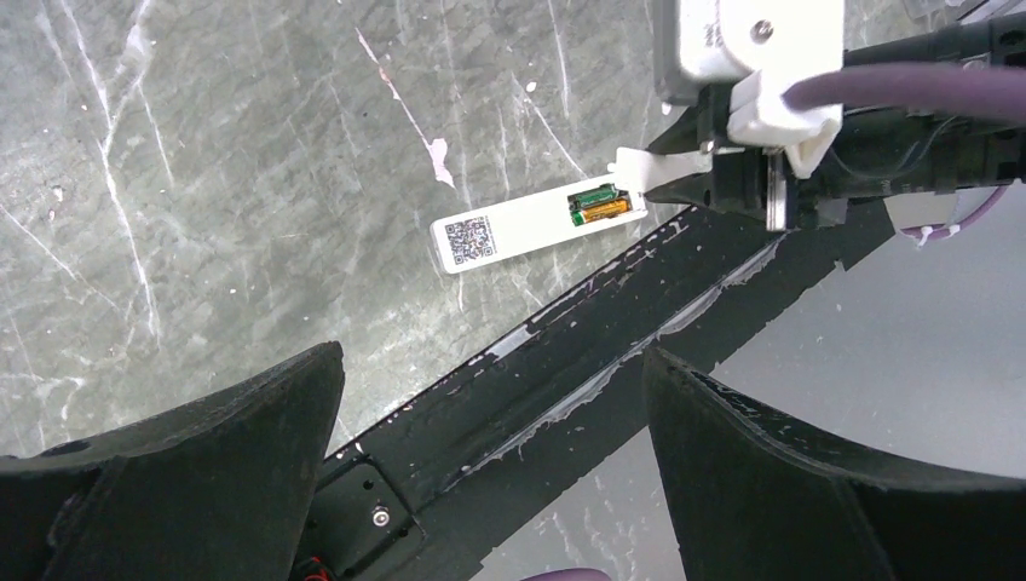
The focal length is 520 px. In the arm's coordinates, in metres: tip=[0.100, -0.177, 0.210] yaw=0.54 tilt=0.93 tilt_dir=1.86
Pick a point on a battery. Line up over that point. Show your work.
Battery: pixel (617, 206)
Where the gripper would land: (407, 319)
Error right in the image ≈ 0.139 m
Error up in the image ≈ 0.079 m
Image right, in the arm's axes = (cos(yaw), sin(yaw)) = (cos(0.54), sin(0.54)) = (0.858, 0.514)
Image up, in the arm's axes = (-sin(yaw), cos(yaw)) = (-0.514, 0.858)
Move = error right × image right + error up × image up = 0.139 × (0.858, 0.514) + 0.079 × (-0.514, 0.858) = (0.079, 0.139) m
Target = tip + move = (0.100, -0.177) + (0.079, 0.139) = (0.179, -0.038) m
Length of the move = √(0.079² + 0.139²) = 0.160 m
Lined up already (within 0.02 m)? 0.160 ≥ 0.02, so no
